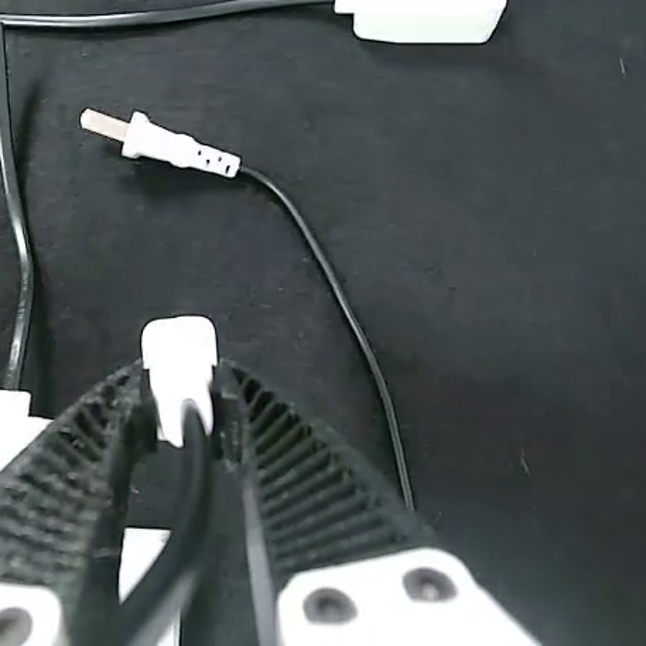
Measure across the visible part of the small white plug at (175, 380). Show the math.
True size: about 1.3 cm
Edges: (150, 383), (212, 378)
Apparent size = sqrt((212 - 150)^2 + (383 - 378)^2) = 62 px
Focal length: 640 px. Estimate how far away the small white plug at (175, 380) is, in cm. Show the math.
Distance = focal length * true size / apparent size = 640 * 1.3 / 62 = 13.4 cm
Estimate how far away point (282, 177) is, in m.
0.22
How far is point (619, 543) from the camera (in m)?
0.19
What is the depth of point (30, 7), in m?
0.24
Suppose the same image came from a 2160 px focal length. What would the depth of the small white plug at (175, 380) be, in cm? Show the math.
Distance = focal length * true size / apparent size = 2160 * 1.3 / 62 = 45.3 cm
